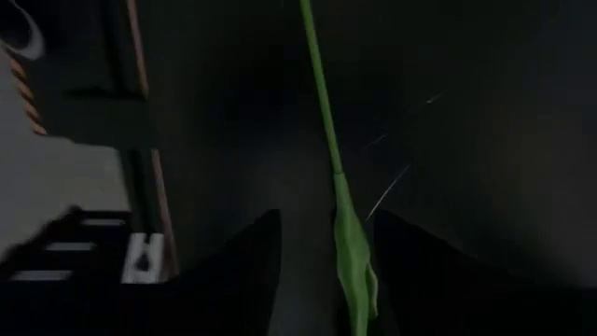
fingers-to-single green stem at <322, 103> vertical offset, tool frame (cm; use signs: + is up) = +3.4
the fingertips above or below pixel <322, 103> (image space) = below
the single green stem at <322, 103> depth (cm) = 14.7
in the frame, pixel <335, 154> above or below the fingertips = above
